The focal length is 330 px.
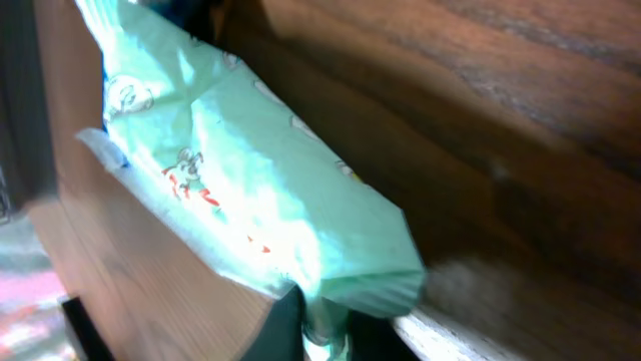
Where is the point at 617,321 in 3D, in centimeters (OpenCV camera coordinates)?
(5.8, 2.8, 6.3)

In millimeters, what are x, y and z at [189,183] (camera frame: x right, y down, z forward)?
(-43, 1, 109)

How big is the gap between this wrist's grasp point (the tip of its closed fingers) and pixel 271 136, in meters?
0.049

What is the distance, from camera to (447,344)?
0.287ft

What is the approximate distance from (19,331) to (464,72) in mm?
1112

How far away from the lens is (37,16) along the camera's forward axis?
0.285 meters

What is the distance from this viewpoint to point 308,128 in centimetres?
10.0

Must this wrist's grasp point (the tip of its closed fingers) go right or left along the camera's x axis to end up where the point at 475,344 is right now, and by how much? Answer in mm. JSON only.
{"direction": "right", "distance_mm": 41}

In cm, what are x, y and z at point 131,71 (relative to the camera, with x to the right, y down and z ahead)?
(-6.4, -3.7, 11.1)

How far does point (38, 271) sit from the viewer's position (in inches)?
29.99

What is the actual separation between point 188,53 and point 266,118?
0.039 m

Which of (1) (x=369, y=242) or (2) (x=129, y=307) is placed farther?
(2) (x=129, y=307)

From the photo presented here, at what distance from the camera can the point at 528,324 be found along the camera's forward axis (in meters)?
0.073

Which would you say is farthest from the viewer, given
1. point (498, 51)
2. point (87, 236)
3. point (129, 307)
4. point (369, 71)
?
point (87, 236)

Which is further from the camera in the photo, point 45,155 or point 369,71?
point 45,155

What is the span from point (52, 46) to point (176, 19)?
0.236 metres

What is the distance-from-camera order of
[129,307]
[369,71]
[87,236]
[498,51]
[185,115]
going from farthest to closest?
[87,236] → [129,307] → [185,115] → [369,71] → [498,51]

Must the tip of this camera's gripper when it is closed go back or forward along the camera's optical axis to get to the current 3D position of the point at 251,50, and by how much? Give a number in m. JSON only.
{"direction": "forward", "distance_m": 0.019}

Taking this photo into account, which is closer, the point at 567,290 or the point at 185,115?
the point at 567,290

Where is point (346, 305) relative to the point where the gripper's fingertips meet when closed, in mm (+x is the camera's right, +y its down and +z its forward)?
(7, -6, -21)

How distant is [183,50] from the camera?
11.0cm

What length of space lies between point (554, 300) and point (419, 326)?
0.036 meters

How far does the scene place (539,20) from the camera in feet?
0.199

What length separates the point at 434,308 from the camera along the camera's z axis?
0.088m

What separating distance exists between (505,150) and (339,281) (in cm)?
4.6

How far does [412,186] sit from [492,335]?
41 mm

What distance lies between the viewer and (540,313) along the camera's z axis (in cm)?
7.1
